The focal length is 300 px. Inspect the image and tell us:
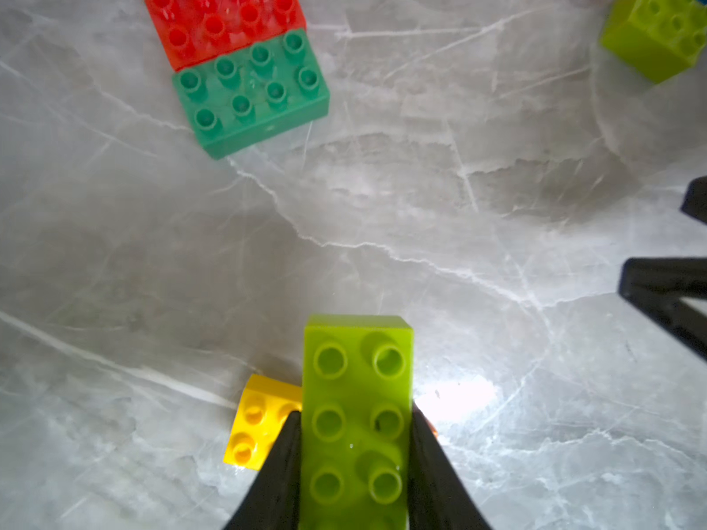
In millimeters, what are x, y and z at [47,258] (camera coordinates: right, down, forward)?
(-144, -3, 140)

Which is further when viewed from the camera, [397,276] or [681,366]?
[681,366]

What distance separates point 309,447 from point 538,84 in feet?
0.695

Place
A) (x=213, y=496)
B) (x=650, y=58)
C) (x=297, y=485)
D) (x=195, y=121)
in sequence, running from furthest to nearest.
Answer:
(x=650, y=58) → (x=213, y=496) → (x=195, y=121) → (x=297, y=485)

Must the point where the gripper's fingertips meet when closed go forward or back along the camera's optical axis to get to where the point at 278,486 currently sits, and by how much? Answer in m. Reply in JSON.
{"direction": "back", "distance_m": 0.030}

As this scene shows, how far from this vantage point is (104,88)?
0.467 ft

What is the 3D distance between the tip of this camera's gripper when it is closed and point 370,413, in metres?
0.017

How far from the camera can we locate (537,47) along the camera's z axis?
0.571 ft

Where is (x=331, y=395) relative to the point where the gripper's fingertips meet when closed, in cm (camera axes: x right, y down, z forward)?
(-0.6, -1.6, -1.3)

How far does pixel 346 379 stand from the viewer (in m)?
0.083

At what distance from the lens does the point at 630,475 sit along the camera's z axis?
186 millimetres

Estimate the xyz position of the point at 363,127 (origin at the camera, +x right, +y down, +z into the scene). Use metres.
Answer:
(0.005, -0.070, 0.160)

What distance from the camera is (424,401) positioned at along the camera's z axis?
0.547 ft

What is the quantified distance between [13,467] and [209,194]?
0.149m

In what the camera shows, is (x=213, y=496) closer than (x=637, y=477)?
Yes

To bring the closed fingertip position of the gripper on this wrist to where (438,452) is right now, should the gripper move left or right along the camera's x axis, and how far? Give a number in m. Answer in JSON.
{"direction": "right", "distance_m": 0.022}

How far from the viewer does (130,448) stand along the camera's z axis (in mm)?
145

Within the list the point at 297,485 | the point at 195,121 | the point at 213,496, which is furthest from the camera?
the point at 213,496

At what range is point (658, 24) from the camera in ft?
0.537

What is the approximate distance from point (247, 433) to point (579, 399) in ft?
0.621

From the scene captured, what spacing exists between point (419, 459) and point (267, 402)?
83mm

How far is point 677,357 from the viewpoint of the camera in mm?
190

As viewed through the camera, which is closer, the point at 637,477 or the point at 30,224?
the point at 30,224

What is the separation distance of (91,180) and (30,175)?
0.026 meters

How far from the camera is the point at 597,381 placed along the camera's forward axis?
0.597 feet

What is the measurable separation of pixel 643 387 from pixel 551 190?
0.130 meters

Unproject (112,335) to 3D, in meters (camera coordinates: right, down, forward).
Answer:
(-0.116, 0.032, 0.144)
